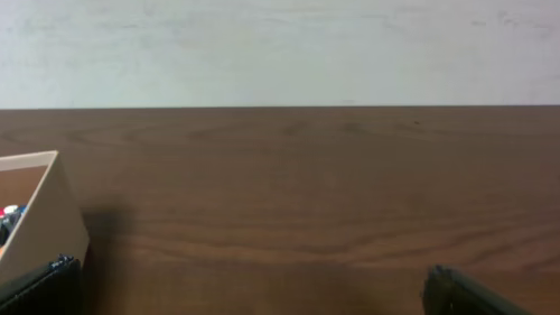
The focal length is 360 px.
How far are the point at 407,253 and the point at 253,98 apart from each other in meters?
0.363

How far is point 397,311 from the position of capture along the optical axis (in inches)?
11.16

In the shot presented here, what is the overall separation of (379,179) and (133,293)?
0.952 feet

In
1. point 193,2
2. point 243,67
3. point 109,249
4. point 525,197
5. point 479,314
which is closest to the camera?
point 479,314

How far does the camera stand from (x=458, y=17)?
1.787ft

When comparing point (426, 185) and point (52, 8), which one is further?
point (52, 8)

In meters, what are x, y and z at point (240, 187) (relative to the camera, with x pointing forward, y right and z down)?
(0.421, -0.047, 0.035)

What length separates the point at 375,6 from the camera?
534 mm

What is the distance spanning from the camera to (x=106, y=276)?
0.305m

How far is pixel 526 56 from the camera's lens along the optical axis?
57.5cm

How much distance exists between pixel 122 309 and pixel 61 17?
1.568 feet

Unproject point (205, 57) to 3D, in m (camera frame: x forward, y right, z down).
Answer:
(0.568, -0.118, -0.158)

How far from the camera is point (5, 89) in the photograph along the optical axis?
1.963 ft

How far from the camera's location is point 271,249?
33.7 cm

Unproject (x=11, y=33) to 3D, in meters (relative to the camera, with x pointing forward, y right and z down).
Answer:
(0.548, -0.433, -0.201)

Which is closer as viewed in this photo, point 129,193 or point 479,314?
point 479,314

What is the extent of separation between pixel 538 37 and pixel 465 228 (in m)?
0.371

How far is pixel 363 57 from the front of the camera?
0.572m

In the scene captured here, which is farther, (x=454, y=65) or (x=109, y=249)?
(x=454, y=65)

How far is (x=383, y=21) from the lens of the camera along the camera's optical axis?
21.50 inches

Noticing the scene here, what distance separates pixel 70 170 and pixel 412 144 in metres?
0.455

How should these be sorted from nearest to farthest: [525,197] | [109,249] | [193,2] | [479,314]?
[479,314] < [109,249] < [525,197] < [193,2]

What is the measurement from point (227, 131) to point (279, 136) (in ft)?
0.258
